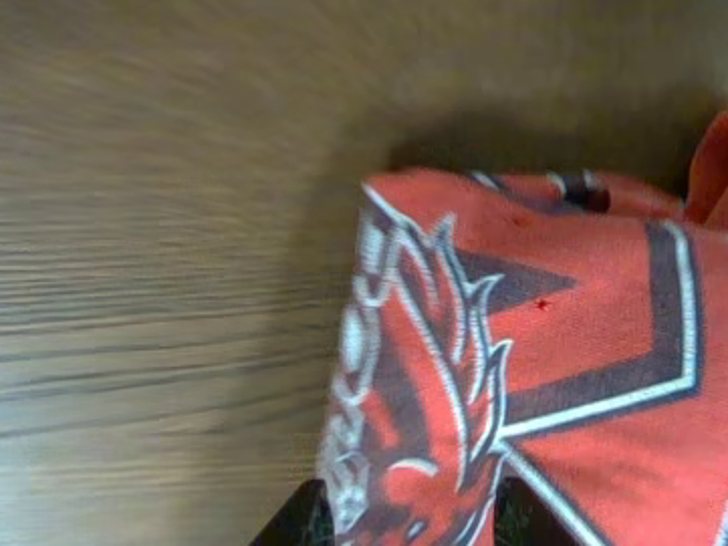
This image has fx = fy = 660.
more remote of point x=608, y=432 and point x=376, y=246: Point x=376, y=246
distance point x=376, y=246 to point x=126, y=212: 0.063 m
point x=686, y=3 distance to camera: 0.167 m
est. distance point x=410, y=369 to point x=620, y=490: 0.054 m
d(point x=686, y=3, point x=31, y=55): 0.163 m
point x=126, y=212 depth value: 0.168 m
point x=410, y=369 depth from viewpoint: 0.153 m
